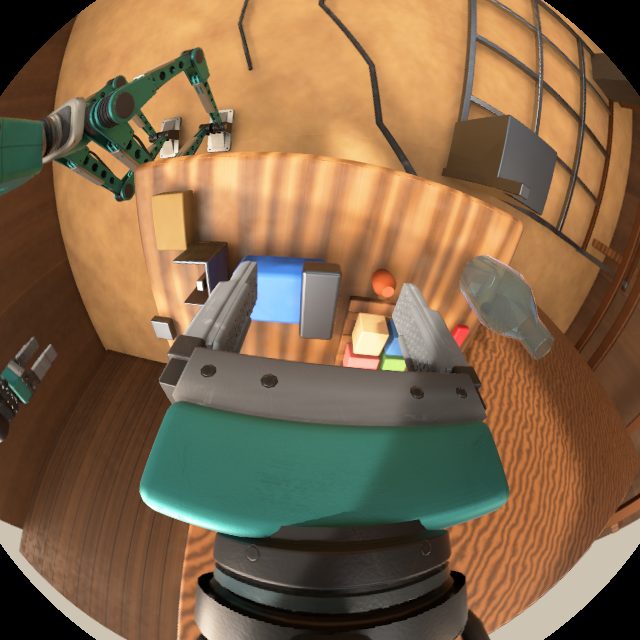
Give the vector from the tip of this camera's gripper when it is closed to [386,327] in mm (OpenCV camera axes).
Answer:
(99, 32, 212)

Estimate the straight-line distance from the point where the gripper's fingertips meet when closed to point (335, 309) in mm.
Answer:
157

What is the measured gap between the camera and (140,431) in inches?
46.25

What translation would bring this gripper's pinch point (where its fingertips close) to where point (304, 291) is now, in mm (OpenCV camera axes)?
(-26, -16, 140)

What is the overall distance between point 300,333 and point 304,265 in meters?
0.10

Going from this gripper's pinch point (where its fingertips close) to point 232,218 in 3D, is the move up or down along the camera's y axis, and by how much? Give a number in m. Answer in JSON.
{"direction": "up", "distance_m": 0.130}

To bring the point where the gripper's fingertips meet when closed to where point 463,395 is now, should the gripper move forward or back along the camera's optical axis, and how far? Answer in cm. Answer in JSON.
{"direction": "back", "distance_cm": 8.8}

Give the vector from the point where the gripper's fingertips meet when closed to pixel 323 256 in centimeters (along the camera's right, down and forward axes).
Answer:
(-0.1, -7.7, 19.7)

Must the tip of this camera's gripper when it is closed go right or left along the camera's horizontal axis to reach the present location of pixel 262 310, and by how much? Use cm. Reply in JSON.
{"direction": "left", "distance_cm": 8.7}

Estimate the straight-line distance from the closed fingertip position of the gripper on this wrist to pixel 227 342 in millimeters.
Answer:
77

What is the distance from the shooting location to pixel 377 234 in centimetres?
32.6

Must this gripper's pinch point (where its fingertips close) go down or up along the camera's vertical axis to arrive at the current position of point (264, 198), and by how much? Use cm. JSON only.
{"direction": "up", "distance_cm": 15.1}

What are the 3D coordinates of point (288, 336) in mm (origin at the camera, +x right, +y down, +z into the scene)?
(-60, 32, 447)

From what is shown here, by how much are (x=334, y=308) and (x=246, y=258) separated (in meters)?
0.15

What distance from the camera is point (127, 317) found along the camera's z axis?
140.2cm

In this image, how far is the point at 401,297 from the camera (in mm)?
147

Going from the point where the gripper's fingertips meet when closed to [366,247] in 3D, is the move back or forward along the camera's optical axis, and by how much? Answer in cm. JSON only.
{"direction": "forward", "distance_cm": 18.7}

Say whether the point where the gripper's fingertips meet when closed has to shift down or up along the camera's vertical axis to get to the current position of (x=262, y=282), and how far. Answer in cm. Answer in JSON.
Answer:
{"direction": "up", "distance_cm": 2.9}

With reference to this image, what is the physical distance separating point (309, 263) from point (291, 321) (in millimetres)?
91

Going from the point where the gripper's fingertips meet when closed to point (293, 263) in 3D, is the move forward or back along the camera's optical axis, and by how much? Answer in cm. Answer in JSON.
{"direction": "forward", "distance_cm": 17.2}
